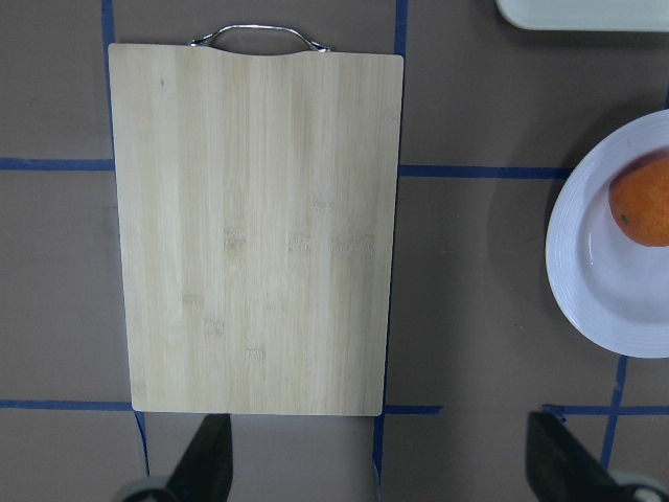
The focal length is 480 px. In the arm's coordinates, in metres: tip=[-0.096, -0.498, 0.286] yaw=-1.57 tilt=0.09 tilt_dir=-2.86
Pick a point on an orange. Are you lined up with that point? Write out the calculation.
Orange: at (640, 192)
Where the gripper would land: (345, 254)
Offset right in the image ~ 0.237 m
Offset up in the image ~ 0.054 m
Image right, in the arm's axes = (cos(yaw), sin(yaw)) = (cos(-1.57), sin(-1.57)) = (0.001, -1.000)
Image up, in the arm's axes = (-sin(yaw), cos(yaw)) = (1.000, 0.001)
Move = offset right * image right + offset up * image up = 0.237 * (0.001, -1.000) + 0.054 * (1.000, 0.001) = (0.054, -0.237) m
Goal = tip + move = (-0.096, -0.498) + (0.054, -0.237) = (-0.042, -0.735) m
Distance to move = sqrt(0.054**2 + (-0.237)**2) = 0.243 m
Lined up (within 0.02 m)? 0.243 >= 0.02, so no
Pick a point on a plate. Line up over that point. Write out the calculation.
Plate: at (609, 281)
Where the gripper would land: (345, 254)
Offset right in the image ~ 0.244 m
Offset up in the image ~ -0.031 m
Image right, in the arm's axes = (cos(yaw), sin(yaw)) = (cos(-1.57), sin(-1.57)) = (0.001, -1.000)
Image up, in the arm's axes = (-sin(yaw), cos(yaw)) = (1.000, 0.001)
Move = offset right * image right + offset up * image up = 0.244 * (0.001, -1.000) + (-0.031) * (1.000, 0.001) = (-0.031, -0.244) m
Goal = tip + move = (-0.096, -0.498) + (-0.031, -0.244) = (-0.127, -0.742) m
Distance to move = sqrt((-0.031)**2 + (-0.244)**2) = 0.246 m
Lined up before the move (within 0.02 m)? 0.246 >= 0.02, so no
